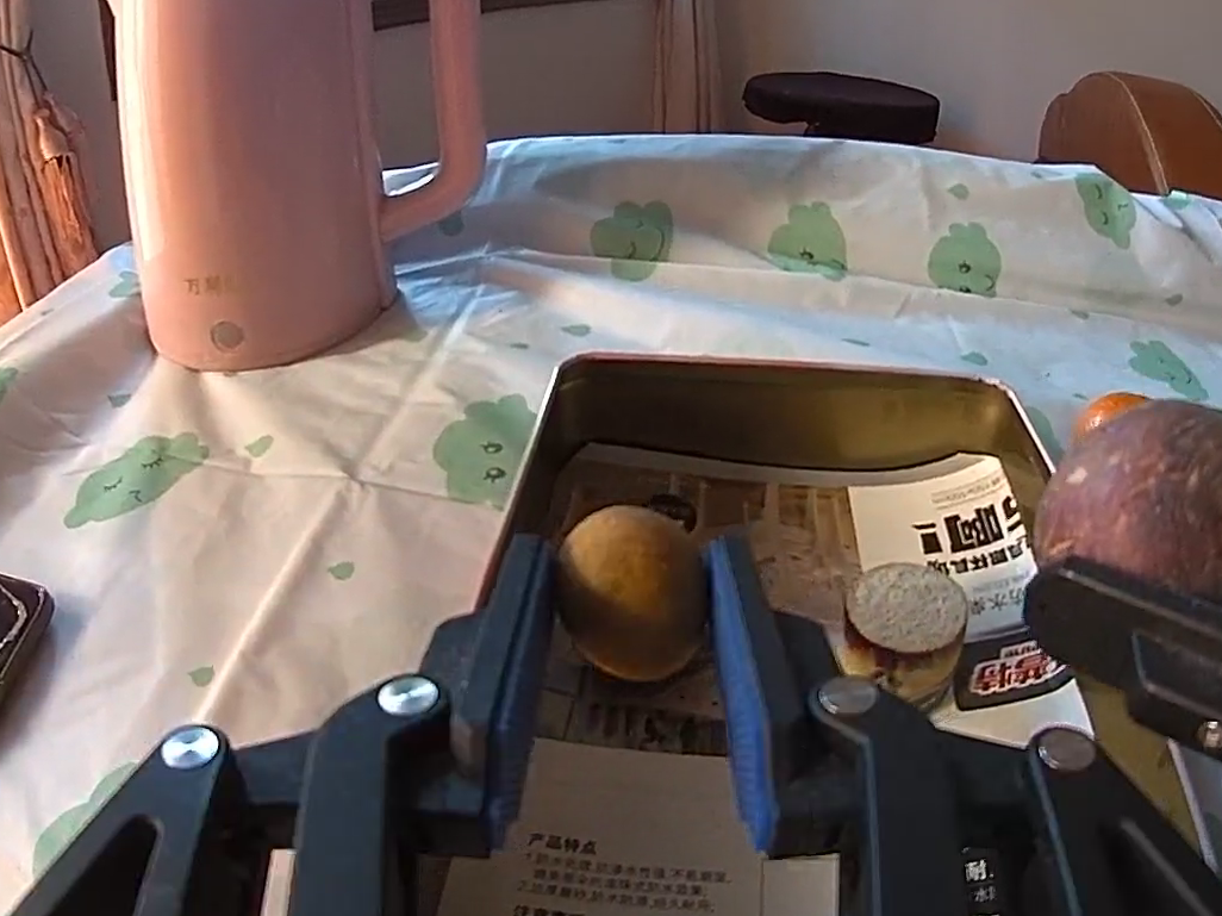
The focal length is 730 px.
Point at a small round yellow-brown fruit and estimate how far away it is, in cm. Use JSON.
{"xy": [633, 605], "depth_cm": 10.8}
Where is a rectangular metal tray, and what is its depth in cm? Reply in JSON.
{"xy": [774, 399], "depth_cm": 23.5}
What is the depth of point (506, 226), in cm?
39.7
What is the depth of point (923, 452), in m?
0.24
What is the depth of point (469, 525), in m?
0.23
